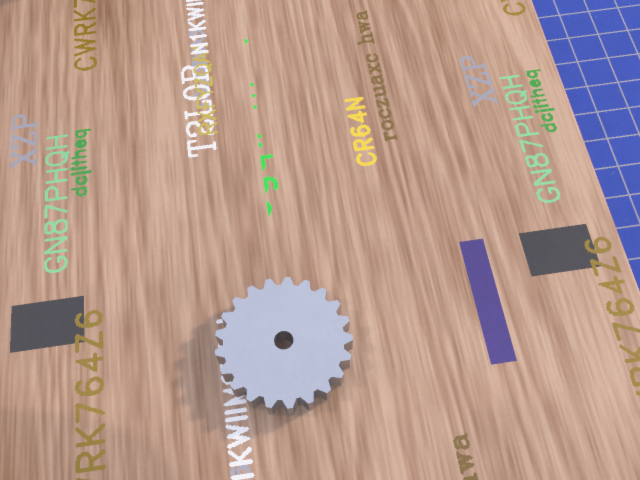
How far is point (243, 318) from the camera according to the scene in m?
0.297

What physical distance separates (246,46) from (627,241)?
1.068 metres

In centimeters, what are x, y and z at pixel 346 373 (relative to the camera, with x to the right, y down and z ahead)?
(1.0, 5.2, 29.7)

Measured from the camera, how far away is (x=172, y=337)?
305mm

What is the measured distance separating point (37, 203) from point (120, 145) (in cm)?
4.4

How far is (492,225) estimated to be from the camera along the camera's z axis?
0.325 m

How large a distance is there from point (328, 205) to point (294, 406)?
0.298ft

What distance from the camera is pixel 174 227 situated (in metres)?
0.328

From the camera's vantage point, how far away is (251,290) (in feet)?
0.992

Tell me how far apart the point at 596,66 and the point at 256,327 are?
133.1 cm

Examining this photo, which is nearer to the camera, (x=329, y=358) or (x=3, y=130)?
(x=329, y=358)

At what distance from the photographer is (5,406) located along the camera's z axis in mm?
293

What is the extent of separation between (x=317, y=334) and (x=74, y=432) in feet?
0.323

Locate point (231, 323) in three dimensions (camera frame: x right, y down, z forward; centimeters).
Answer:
(-3.4, 3.2, 29.6)

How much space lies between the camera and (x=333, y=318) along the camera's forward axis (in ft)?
0.972

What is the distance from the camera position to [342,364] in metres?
0.292

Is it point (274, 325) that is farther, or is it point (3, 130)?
point (3, 130)

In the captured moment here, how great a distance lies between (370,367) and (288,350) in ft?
0.109

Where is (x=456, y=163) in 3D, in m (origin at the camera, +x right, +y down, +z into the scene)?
(0.060, -0.034, 0.340)

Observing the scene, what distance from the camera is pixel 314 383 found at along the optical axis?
0.285 meters
